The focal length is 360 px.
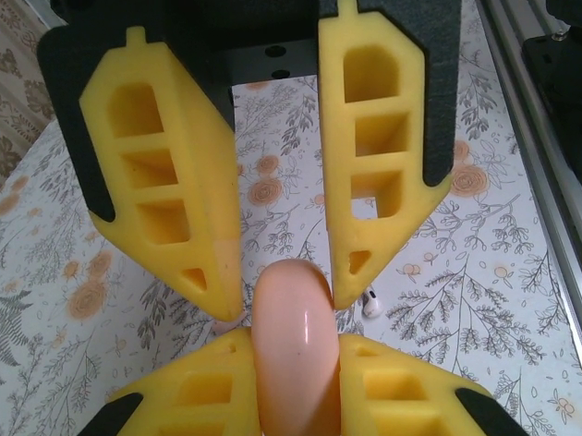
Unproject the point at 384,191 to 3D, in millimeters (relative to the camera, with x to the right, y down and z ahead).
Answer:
(22, -6, 85)

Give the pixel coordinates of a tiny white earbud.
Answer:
[370,304]

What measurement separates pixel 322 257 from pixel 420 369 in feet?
0.854

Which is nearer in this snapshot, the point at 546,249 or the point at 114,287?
the point at 546,249

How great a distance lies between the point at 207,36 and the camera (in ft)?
0.342

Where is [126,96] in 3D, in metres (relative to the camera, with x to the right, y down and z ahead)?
(-0.034, -0.025, 0.074)

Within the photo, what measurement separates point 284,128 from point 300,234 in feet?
0.534

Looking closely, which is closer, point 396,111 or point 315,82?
point 396,111

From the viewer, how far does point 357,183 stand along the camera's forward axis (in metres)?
0.080

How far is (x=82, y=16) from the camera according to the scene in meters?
0.069

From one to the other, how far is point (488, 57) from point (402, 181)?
45.0 centimetres

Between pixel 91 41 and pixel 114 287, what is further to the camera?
pixel 114 287

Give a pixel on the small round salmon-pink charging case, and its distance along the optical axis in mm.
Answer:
(294, 375), 75 mm

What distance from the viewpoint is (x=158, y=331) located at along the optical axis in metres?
0.333

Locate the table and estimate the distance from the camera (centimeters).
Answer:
(475, 273), 28.5 centimeters

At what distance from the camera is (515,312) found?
26.1 cm

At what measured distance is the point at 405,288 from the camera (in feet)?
0.963

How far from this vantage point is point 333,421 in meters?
0.076

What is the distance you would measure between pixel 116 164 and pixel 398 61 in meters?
0.060

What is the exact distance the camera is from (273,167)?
0.416 meters
